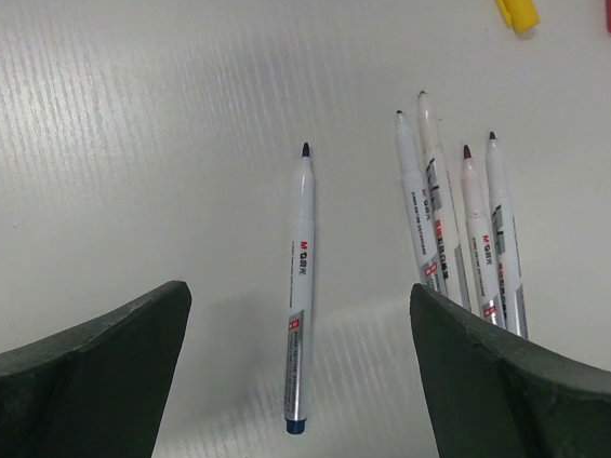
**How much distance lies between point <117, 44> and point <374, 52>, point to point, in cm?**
about 11.5 centimeters

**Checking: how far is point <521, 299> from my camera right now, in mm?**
about 212 millimeters

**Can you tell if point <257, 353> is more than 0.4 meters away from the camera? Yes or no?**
no

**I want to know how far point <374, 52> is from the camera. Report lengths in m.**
about 0.203 meters

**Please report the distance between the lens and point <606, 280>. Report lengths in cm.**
about 22.7 centimeters

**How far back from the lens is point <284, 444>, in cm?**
about 19.9 centimeters

